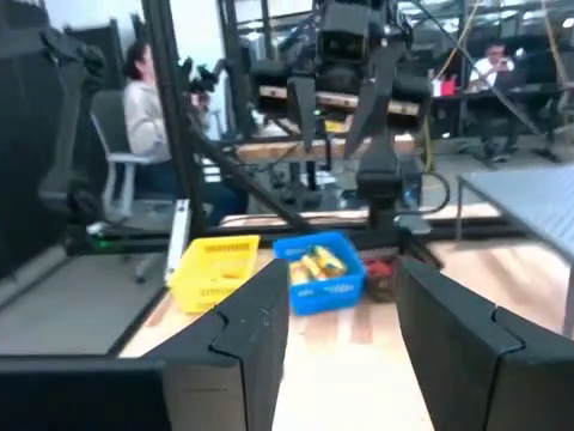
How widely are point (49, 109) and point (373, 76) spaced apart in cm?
327.6

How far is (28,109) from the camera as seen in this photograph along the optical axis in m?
2.800

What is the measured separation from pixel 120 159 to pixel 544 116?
4.130 metres

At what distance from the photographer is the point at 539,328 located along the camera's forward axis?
0.206 ft

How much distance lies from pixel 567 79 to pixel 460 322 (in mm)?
5200

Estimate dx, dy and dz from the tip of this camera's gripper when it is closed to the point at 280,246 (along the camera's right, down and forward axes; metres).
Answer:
(-0.028, 0.032, 0.532)

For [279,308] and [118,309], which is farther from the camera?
[118,309]

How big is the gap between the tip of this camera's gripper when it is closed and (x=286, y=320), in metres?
0.024

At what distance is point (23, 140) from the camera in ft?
9.030

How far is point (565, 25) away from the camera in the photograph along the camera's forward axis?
12.760 feet

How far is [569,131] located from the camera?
4.131m

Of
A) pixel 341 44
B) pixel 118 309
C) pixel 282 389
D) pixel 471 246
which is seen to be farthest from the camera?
pixel 118 309

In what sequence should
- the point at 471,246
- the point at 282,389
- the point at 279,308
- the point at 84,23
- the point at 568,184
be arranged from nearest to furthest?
the point at 279,308 < the point at 282,389 < the point at 568,184 < the point at 471,246 < the point at 84,23

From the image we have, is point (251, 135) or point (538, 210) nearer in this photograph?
point (538, 210)

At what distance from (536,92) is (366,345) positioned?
4448mm

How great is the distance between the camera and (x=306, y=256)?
1.997 feet

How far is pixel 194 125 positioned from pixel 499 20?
14.827 feet

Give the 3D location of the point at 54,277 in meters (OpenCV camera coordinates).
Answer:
(-1.528, 0.406, 2.665)

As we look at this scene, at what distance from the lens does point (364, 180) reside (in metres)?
0.666

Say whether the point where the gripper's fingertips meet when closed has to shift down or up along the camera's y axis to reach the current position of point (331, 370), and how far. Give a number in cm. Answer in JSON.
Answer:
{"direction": "down", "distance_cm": 15.8}

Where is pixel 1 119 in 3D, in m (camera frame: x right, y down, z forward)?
(-1.812, -0.615, 2.589)

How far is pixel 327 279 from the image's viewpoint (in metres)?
0.515

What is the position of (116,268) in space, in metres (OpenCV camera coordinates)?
(-1.137, 0.357, 2.691)

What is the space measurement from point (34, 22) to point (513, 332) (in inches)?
145.09

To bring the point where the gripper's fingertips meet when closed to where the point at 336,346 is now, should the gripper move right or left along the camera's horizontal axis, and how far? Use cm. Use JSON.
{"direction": "right", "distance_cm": 4.3}

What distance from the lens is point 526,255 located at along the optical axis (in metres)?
0.624
